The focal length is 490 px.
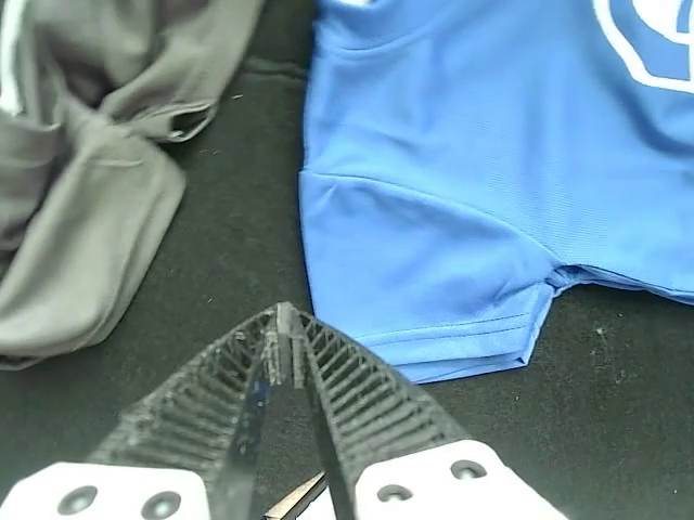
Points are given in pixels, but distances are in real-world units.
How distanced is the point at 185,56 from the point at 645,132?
23.9 centimetres

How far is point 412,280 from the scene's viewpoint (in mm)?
260

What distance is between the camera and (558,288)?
24.5cm

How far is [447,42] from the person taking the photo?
0.805 feet

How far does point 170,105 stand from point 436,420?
0.24 metres

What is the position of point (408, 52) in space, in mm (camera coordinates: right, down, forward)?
(37, -101, 248)

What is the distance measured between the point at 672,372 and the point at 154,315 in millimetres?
271

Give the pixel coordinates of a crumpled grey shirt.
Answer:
[88,195]

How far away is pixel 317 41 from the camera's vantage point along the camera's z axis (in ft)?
0.84

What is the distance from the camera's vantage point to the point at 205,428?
0.09 metres

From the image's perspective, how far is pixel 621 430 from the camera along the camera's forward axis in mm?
243

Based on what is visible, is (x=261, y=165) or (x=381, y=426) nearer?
(x=381, y=426)

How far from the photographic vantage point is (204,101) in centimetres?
27.3

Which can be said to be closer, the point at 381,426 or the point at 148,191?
the point at 381,426

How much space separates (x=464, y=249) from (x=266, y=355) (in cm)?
16.2

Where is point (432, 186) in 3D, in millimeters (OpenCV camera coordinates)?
(50, -34, 252)

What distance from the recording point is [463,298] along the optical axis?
0.836ft
